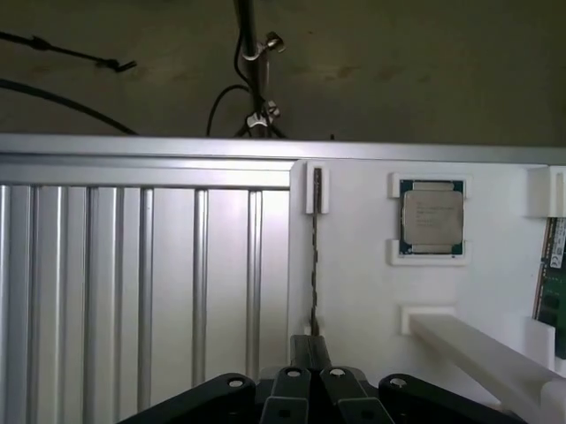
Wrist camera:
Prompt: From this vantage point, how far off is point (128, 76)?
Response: Approx. 1.105m.

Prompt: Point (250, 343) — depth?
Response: Approx. 0.256m.

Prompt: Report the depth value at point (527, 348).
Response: Approx. 0.249m.

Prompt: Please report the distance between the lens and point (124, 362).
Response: Approx. 0.251m.

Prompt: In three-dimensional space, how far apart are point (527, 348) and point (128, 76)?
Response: Approx. 1.215m.

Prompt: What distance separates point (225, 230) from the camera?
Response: Approx. 0.256m.

